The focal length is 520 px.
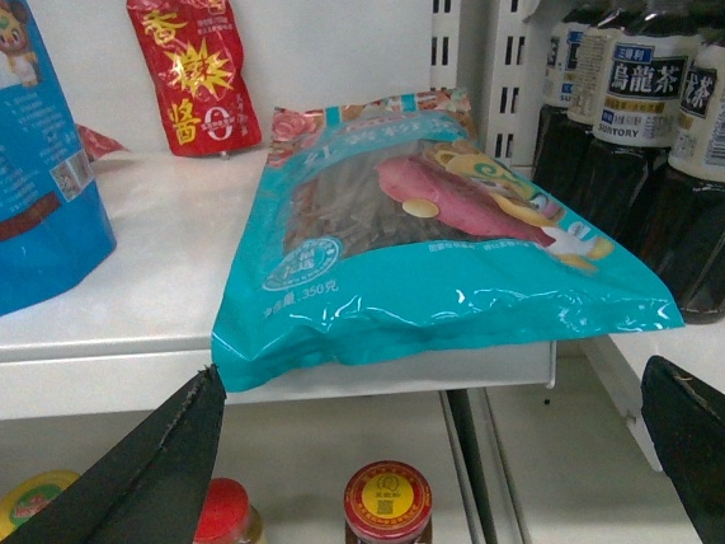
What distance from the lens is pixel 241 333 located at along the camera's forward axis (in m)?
0.229

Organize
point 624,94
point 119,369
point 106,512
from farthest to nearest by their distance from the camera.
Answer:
point 624,94
point 119,369
point 106,512

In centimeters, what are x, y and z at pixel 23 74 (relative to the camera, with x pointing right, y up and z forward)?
(-18.5, 10.8, 28.5)

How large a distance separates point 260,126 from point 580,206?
0.322m

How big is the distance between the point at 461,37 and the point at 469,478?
18.54 inches

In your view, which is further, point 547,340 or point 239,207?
point 239,207

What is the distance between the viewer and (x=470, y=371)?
23.3cm

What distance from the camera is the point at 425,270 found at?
23.2 cm

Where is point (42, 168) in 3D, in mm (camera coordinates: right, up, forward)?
(-178, 58, 291)

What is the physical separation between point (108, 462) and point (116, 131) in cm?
53.1

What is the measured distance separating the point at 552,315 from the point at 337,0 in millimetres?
400

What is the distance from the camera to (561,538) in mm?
463

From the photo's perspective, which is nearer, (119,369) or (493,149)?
(119,369)

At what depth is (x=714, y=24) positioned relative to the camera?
30.7 cm

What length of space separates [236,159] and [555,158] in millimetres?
311

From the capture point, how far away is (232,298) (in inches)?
9.95

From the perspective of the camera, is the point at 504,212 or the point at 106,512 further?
the point at 504,212

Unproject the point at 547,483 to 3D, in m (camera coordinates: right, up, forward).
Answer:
(0.191, -0.218, 0.514)

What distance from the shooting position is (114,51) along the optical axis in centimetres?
49.5

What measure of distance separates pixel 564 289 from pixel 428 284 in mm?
59

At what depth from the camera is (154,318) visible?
274 millimetres

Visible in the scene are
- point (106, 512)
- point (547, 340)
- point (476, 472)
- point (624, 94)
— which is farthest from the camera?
point (476, 472)

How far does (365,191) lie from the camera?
31.2 centimetres
